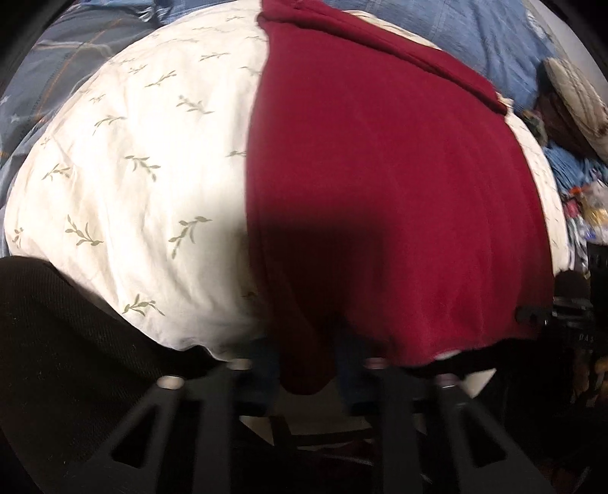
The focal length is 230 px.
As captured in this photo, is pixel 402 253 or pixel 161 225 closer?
pixel 161 225

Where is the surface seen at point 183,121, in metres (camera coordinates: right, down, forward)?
(-0.083, -0.091, 0.120)

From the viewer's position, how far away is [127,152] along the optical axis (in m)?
0.105

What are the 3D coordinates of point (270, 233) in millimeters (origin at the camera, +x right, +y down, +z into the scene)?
(-18, -13, 115)

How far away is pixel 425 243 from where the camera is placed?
12.9 cm

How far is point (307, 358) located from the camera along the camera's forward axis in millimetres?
109

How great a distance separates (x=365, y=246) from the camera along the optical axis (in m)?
0.124

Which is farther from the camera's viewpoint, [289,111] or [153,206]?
[289,111]

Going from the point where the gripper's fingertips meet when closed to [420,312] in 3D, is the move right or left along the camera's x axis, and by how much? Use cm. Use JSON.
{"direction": "right", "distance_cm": 6.7}

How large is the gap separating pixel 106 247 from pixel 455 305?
213 mm

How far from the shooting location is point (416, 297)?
0.123m

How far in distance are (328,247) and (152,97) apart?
7.11 inches

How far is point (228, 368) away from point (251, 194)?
0.084m

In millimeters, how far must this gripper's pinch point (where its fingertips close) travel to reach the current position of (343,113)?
135

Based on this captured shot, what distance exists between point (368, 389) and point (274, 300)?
0.059 m

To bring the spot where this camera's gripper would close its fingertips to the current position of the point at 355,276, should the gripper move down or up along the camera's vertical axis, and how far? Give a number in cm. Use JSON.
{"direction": "up", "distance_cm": 2.6}

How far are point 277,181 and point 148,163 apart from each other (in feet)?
0.265

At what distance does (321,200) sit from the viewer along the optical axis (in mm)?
122

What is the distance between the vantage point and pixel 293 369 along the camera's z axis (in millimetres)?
108

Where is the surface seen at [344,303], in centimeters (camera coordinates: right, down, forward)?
(1.9, 2.4, 12.1)

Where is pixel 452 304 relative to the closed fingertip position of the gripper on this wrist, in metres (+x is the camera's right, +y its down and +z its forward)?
(0.096, -0.005, 0.001)

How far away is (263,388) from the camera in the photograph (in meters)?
0.072

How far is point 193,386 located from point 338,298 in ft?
0.270

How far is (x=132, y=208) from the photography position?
9.8 centimetres

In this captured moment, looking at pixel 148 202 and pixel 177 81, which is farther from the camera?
pixel 177 81
